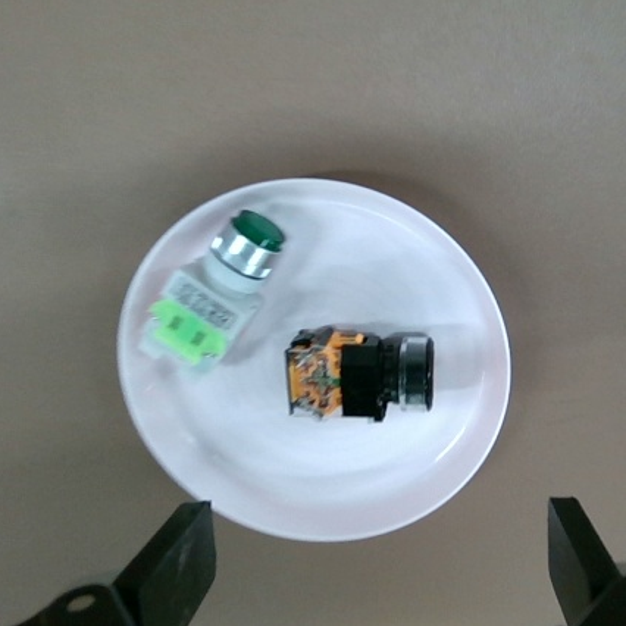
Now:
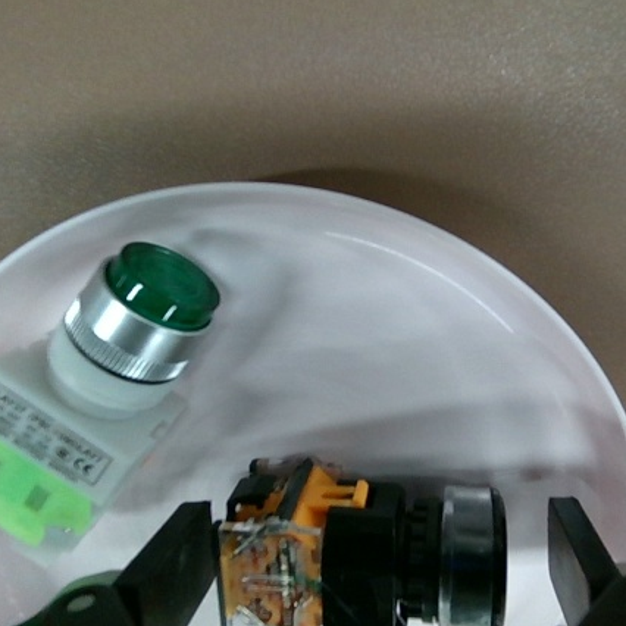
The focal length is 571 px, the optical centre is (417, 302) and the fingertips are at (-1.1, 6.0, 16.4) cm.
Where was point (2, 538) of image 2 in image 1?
[174, 367]
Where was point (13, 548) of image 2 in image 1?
[179, 373]
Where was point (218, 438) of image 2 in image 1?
[281, 318]
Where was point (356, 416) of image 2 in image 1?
[355, 302]
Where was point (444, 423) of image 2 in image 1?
[402, 305]
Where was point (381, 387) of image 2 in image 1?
[367, 285]
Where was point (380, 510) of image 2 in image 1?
[369, 344]
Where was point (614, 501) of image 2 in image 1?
[491, 345]
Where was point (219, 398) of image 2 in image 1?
[283, 295]
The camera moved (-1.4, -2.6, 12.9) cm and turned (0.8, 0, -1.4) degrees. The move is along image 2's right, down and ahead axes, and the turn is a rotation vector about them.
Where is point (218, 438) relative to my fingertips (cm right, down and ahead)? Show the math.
Same point in image 1: (281, 318)
Lens distortion: small
With the camera's turn undone = (281, 318) rotated by (-0.8, 0, 1.4) degrees = (280, 323)
Parallax in y = 323 - 438 = -115 px
Pixels from centre = 323 - 302 = 21 px
Depth = (focal length × move down - pixels from centre × move ahead) / parallax = (571 × (-2.6) - 21 × 12.9) / (-115) = (-1484.6 - 270.9) / (-115) = -1755.5 / (-115) = 15.3 cm
Right of the camera = (x - centre x) × depth / focal length = (218 - 417) × 15.3 / 571 = -5.3 cm
Down from the camera = (y - centre y) × depth / focal length = (438 - 302) × 15.3 / 571 = 3.6 cm
Offset = (right, down, depth) - fingertips = (-5.3, 3.6, 15.3) - (-1.1, 6.0, 16.4) = (-4.2, -2.4, -1.1) cm
Between the fingers? no
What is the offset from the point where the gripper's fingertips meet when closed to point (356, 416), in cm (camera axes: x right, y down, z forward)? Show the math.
Same point in image 1: (355, 302)
Lens distortion: small
With the camera's turn undone = (355, 302) rotated by (-0.8, 0, 1.4) degrees = (355, 308)
Parallax in y = 308 - 416 = -108 px
Pixels from centre = 308 - 302 = 6 px
Depth = (focal length × move down - pixels from centre × move ahead) / parallax = (571 × (-2.6) - 6 × 12.9) / (-108) = (-1484.6 - 77.4) / (-108) = -1562 / (-108) = 14.5 cm
Right of the camera = (x - centre x) × depth / focal length = (356 - 417) × 14.5 / 571 = -1.5 cm
Down from the camera = (y - centre y) × depth / focal length = (416 - 302) × 14.5 / 571 = 2.9 cm
Offset = (right, down, depth) - fingertips = (-1.5, 2.9, 14.5) - (-1.1, 6.0, 16.4) = (-0.4, -3.1, -1.9) cm
Between the fingers? no
